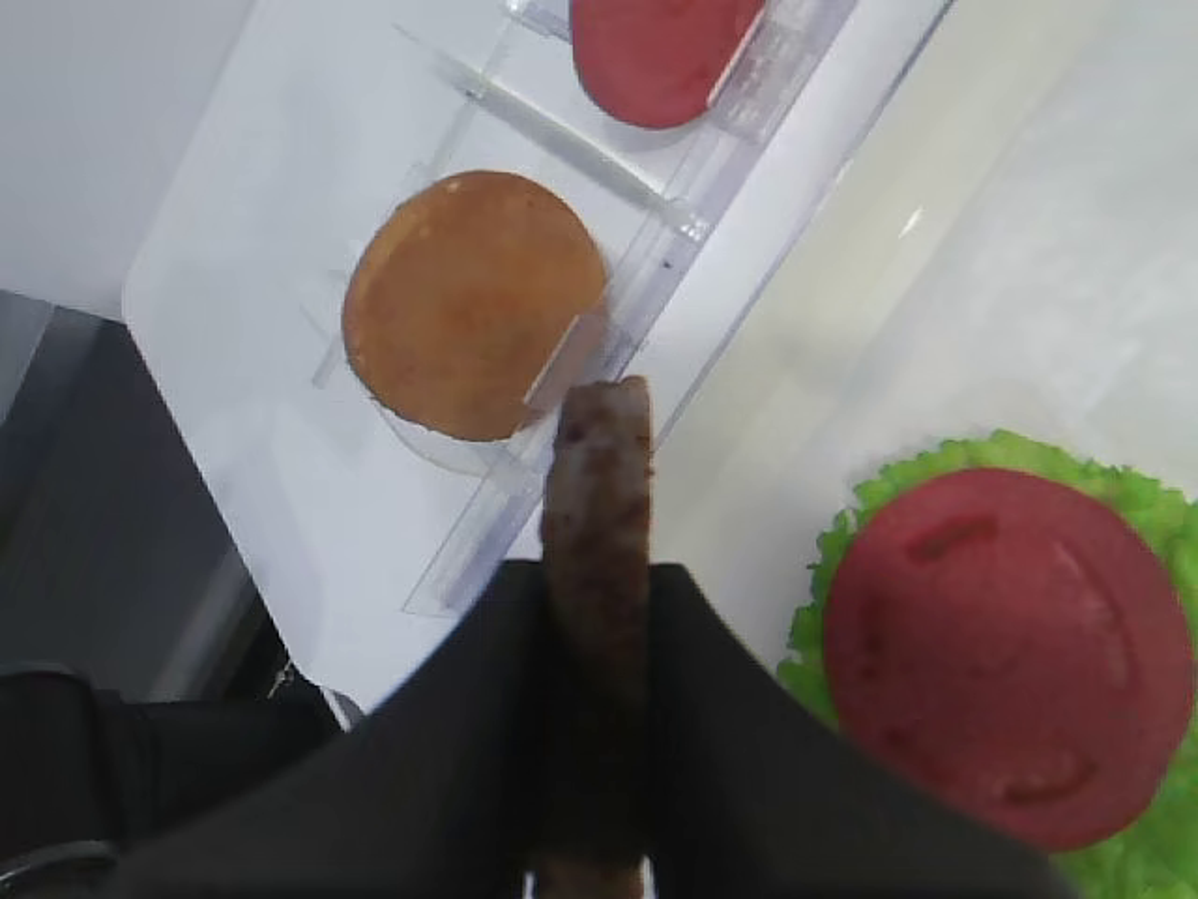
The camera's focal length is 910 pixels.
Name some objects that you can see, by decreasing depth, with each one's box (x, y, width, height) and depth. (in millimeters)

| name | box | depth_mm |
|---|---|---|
| clear plastic holder | [376, 0, 479, 616] | 345 |
| red round lid | [571, 0, 195, 129] | 315 |
| brown round disc | [343, 172, 263, 270] | 299 |
| red round lid | [825, 468, 369, 382] | 206 |

